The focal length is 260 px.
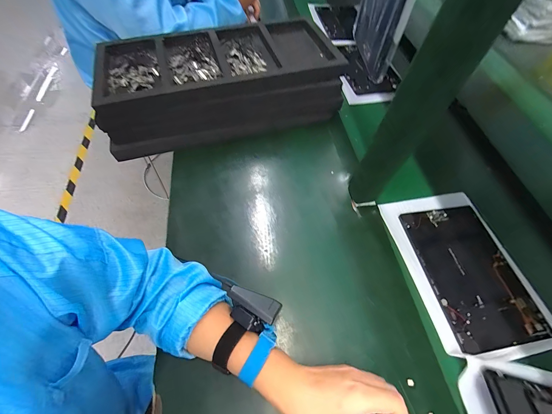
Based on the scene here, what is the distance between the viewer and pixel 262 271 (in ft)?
1.40

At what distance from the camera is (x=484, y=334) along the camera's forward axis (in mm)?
384

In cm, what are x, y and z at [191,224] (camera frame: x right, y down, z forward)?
(-15.4, 3.1, 46.6)

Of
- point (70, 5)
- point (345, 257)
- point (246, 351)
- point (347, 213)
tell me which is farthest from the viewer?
point (70, 5)

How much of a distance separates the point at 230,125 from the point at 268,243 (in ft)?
0.90

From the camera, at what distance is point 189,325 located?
0.30 m

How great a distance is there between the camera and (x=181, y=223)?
0.47 metres

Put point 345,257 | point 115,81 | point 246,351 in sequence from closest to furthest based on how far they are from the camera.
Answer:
point 246,351
point 345,257
point 115,81

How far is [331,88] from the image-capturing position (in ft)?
1.77

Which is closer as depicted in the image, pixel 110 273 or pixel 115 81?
pixel 110 273

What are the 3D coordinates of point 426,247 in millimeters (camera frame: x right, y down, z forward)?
(267, 73, 455)

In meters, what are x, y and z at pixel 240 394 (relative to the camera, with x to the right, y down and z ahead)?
(-0.047, 0.248, 0.337)

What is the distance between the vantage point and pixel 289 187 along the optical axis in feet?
1.71

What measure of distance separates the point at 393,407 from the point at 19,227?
1.331 ft

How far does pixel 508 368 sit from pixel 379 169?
0.33m

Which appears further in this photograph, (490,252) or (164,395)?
(490,252)

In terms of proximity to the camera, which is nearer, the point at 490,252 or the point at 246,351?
the point at 246,351

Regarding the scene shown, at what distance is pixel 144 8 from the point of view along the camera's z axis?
589mm

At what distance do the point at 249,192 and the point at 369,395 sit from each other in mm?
357

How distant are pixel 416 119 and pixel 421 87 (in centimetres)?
4.5

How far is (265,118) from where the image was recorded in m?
0.56

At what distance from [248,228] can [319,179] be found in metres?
0.18

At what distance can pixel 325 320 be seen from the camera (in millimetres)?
400
